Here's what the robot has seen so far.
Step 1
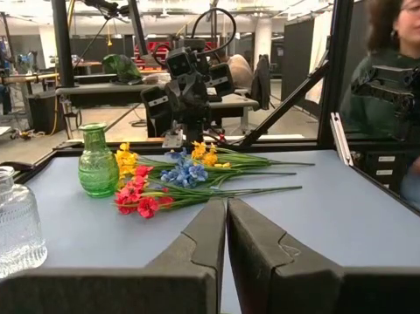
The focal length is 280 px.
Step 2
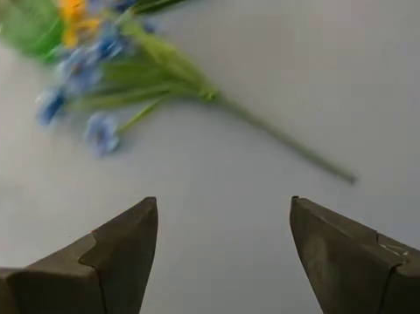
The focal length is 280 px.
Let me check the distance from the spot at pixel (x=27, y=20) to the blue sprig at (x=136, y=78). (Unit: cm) About 13.8 centimetres, straight-line.
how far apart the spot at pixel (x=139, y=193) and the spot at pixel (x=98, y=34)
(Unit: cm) Around 14.9 centimetres.
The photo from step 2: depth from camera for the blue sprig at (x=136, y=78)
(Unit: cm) It's roughly 26.3 centimetres from the lens.
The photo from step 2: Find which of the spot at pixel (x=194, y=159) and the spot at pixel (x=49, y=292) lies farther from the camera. The spot at pixel (x=194, y=159) is further away.
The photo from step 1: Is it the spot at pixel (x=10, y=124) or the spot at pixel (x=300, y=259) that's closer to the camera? The spot at pixel (x=300, y=259) is closer.
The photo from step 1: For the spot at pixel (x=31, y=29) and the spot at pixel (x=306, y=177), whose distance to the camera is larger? The spot at pixel (x=31, y=29) is further away.
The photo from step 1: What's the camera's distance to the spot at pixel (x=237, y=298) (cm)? 30.4 centimetres, roughly.
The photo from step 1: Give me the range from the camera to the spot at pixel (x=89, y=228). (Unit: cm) 42.8 centimetres or so.
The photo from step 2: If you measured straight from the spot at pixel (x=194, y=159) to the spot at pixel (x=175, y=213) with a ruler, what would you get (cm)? Around 4.8 centimetres, point to point.
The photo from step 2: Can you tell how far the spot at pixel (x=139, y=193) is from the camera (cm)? Roughly 23.5 centimetres.
